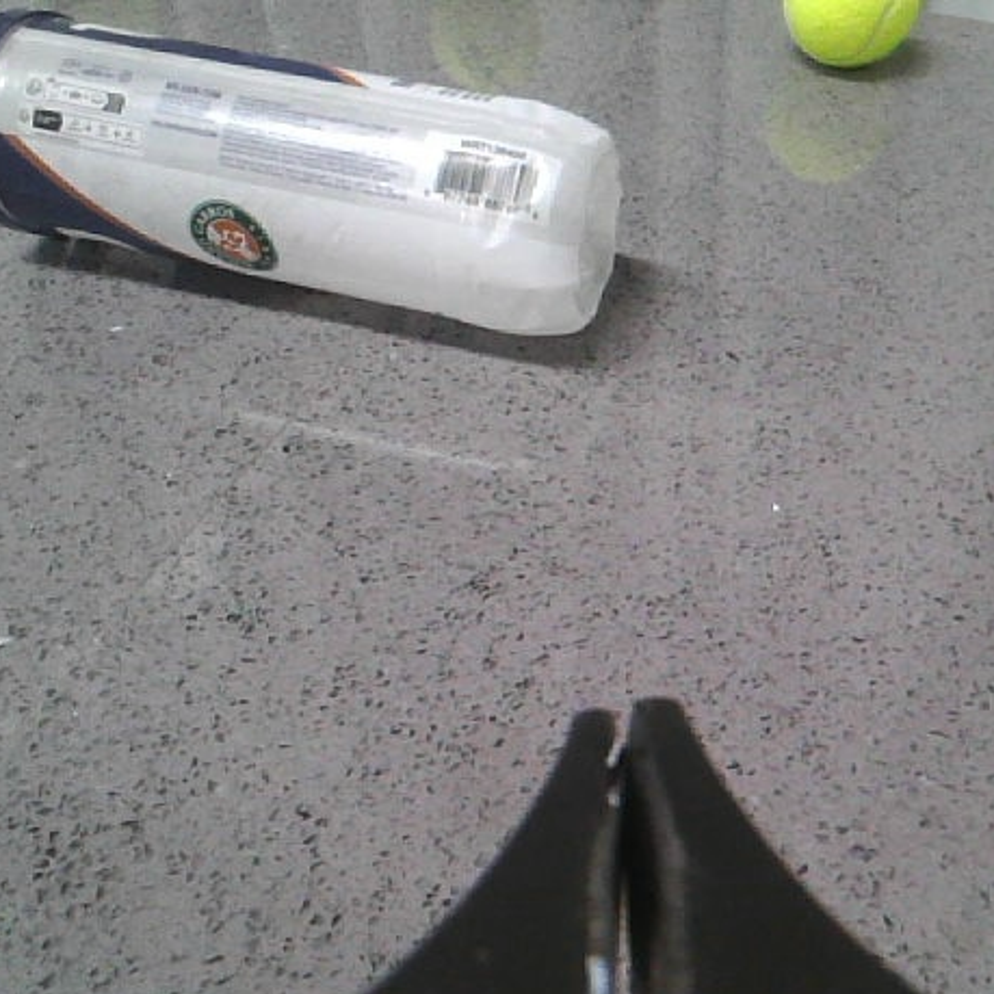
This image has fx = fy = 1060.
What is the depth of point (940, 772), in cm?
25.9
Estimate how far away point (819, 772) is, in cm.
25.8
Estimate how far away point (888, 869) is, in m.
0.241
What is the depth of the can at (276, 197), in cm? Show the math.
Physical span ~ 7.1 cm
Opposite edges: (263, 275), (302, 60)
Apparent span = sqrt((302 - 263)**2 + (275 - 60)**2) = 219 px
Distance = focal length * physical span / apparent span = 1060 * 7.1 / 219 = 34.4 cm
